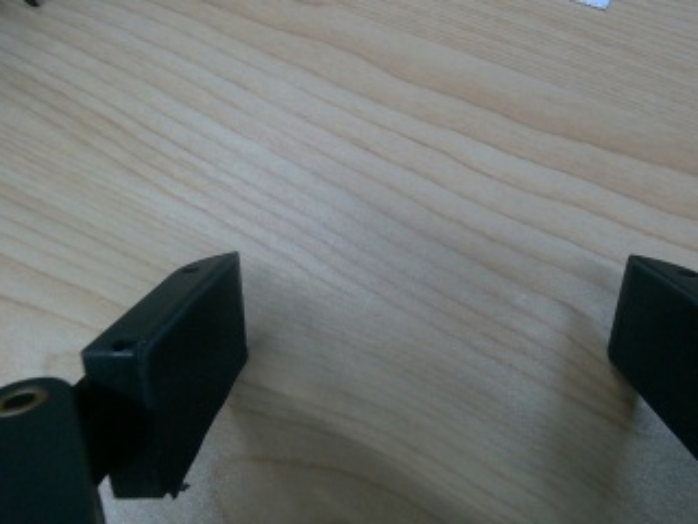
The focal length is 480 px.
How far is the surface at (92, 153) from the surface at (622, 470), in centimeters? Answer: 14.8cm
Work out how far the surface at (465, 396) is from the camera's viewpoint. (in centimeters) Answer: 9.7cm
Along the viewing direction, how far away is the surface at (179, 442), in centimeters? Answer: 7.0cm
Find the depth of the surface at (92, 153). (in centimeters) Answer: 13.3cm
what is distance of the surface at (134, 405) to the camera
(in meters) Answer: 0.063m
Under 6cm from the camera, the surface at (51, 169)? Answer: nope
